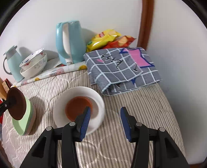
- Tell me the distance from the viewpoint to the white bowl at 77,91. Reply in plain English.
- The camera's distance to the white bowl at 77,91 comes out to 20.2 cm.
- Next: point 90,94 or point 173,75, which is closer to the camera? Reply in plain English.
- Of point 90,94 and point 173,75, the camera is closer to point 90,94.
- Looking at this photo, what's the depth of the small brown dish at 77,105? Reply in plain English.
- The small brown dish at 77,105 is at a depth of 19.0 cm.
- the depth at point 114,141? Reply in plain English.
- The camera depth at point 114,141 is 16.4 cm.
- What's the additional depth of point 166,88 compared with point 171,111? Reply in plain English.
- How much farther point 166,88 is than point 171,111 from the camera: 14.4 cm.
